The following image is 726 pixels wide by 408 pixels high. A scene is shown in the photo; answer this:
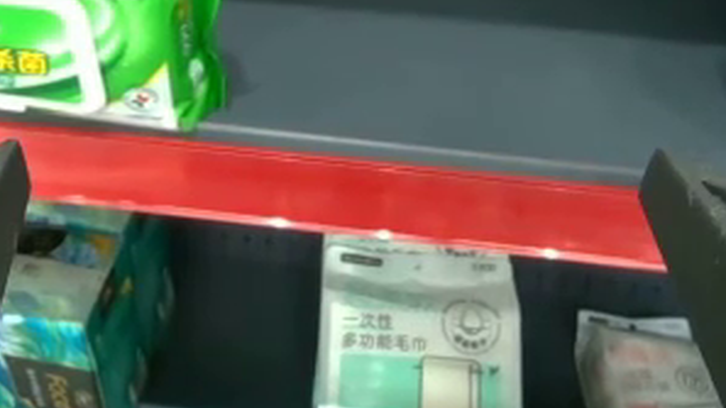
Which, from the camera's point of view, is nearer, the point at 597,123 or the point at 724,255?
the point at 724,255

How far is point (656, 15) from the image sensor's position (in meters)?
0.512

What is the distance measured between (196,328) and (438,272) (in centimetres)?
23.5

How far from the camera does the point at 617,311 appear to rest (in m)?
0.815

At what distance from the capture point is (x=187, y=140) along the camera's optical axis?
0.368 m

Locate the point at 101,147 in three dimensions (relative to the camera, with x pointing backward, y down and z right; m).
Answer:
(-0.365, -0.026, -0.122)

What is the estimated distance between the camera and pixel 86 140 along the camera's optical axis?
363 mm

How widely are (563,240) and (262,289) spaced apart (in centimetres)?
45.3

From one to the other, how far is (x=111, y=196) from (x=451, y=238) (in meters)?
0.161

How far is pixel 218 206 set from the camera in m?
0.374

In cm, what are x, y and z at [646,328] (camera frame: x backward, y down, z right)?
(-78.2, 11.7, 26.2)

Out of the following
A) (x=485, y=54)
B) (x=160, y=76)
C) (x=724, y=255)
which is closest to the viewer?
(x=724, y=255)

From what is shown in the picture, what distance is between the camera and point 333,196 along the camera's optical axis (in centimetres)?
37.5

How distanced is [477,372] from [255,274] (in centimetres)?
24.7

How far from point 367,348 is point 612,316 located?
26.9 centimetres

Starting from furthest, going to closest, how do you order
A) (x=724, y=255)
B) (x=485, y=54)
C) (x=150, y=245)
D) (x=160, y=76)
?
(x=150, y=245) > (x=485, y=54) > (x=160, y=76) > (x=724, y=255)

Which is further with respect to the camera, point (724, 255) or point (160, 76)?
point (160, 76)

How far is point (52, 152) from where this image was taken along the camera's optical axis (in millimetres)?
365

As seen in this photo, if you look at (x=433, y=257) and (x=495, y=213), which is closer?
(x=495, y=213)

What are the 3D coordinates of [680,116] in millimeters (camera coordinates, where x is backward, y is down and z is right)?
(-436, -46, 163)

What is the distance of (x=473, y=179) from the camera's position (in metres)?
0.376

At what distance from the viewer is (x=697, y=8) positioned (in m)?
0.523

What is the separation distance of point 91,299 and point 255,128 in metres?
0.228
